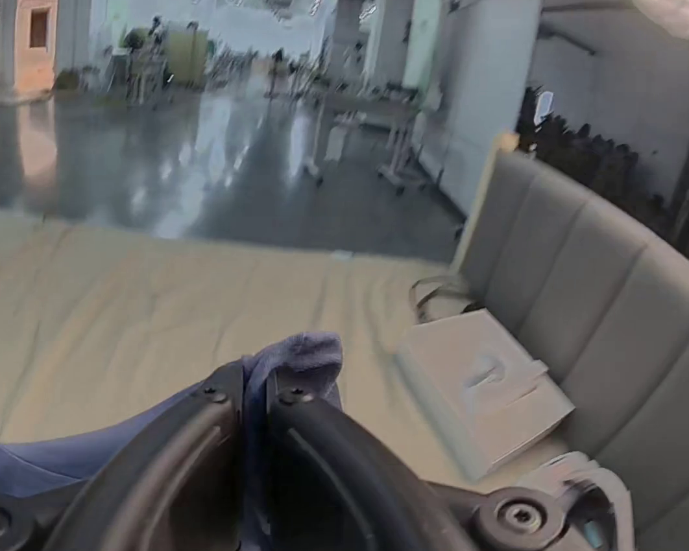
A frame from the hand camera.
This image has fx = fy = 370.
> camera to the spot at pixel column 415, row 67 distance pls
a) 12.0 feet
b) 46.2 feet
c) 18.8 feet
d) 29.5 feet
a
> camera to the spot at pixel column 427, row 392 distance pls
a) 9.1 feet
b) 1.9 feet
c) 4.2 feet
b
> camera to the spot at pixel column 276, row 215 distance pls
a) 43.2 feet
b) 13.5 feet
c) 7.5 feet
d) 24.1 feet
c
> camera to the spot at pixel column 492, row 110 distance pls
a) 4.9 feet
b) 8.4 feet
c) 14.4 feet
b
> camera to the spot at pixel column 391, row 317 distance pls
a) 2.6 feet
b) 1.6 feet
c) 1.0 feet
a
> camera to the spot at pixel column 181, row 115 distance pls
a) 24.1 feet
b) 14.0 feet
b
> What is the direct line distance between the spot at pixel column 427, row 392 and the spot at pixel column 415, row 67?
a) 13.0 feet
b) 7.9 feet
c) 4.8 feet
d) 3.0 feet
a
